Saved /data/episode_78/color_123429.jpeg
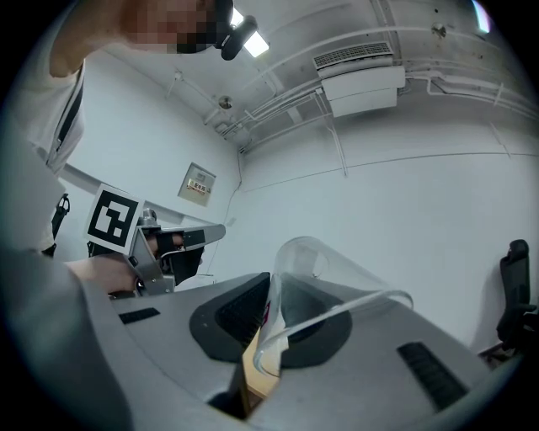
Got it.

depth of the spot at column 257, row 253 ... 1.60 m
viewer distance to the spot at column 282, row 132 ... 1.95 m
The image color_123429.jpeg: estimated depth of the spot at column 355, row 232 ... 1.04 m
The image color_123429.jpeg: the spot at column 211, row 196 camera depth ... 1.86 m
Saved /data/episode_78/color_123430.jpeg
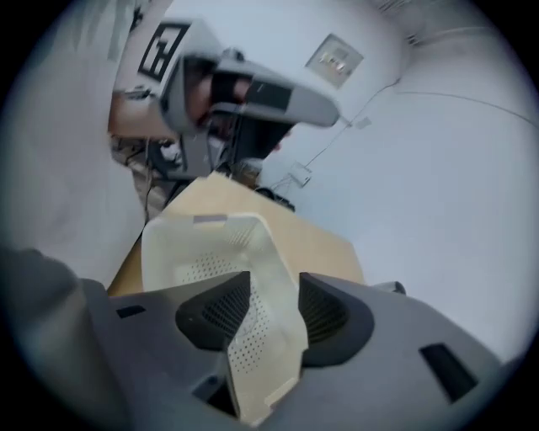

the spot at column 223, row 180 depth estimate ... 0.55 m
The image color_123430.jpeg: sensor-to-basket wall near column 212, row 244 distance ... 0.31 m
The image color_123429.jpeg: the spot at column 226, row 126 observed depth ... 1.89 m
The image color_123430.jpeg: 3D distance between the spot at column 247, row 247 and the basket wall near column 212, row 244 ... 0.11 m
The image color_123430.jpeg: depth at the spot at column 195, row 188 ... 0.45 m
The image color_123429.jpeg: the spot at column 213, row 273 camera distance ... 1.72 m
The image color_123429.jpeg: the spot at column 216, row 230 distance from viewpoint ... 0.19 m
